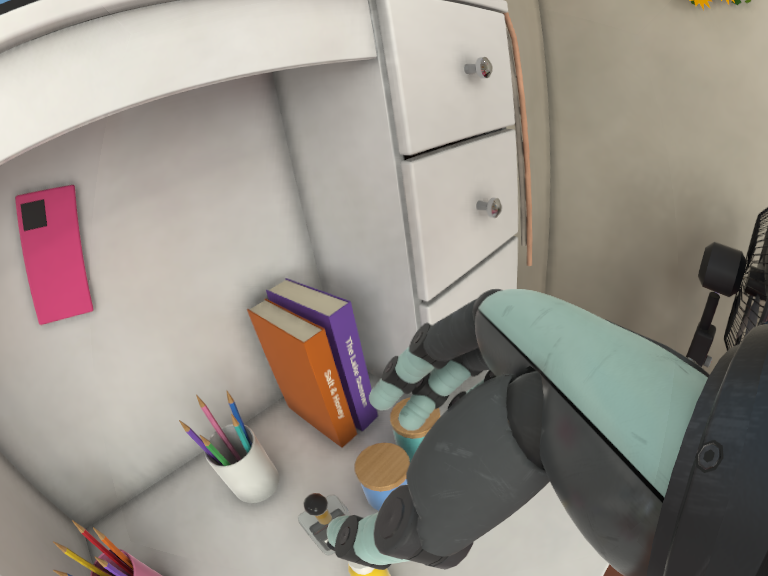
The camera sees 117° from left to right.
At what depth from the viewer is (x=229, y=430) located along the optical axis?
44.7 cm

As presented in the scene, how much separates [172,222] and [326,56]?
275mm

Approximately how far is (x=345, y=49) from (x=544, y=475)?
0.340 metres

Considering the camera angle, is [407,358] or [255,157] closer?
[407,358]

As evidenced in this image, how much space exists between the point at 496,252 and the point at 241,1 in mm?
463

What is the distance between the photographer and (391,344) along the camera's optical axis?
21.08 inches

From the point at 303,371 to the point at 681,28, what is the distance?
1.309m

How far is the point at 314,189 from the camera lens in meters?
0.493

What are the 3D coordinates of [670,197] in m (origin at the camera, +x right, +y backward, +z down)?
(0.931, -0.946, -0.294)

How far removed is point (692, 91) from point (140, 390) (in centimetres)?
147.2

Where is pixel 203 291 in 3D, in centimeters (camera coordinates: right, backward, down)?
(-24.1, -46.1, 0.5)

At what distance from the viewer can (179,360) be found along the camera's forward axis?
45.7 centimetres

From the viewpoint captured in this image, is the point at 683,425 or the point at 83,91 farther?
the point at 83,91

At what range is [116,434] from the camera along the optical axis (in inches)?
15.80

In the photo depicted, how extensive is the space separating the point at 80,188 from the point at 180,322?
0.715 ft

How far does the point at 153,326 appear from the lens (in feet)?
1.376

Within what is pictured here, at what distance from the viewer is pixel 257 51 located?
0.766 ft

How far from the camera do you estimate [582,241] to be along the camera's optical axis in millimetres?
1269

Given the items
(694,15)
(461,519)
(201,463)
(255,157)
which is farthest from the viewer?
(694,15)

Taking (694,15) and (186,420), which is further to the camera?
(694,15)

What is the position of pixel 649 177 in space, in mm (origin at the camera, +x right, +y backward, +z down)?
(866, -973, -360)

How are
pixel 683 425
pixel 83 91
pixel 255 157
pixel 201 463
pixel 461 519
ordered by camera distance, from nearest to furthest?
pixel 683 425, pixel 461 519, pixel 83 91, pixel 255 157, pixel 201 463

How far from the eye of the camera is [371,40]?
30.1cm
